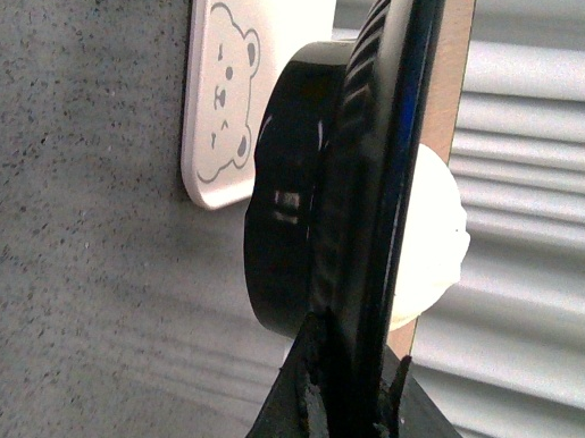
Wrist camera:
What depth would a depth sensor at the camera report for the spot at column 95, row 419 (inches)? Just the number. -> 9.6
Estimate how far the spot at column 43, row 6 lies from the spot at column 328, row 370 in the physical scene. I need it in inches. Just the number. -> 6.5
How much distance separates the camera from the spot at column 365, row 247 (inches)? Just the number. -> 2.8
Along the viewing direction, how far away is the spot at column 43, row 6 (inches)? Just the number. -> 6.4
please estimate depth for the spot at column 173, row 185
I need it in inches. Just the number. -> 10.9
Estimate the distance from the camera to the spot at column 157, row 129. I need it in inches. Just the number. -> 9.8
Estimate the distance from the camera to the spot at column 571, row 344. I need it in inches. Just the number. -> 21.2
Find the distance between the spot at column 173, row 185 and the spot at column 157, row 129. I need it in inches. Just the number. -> 1.6
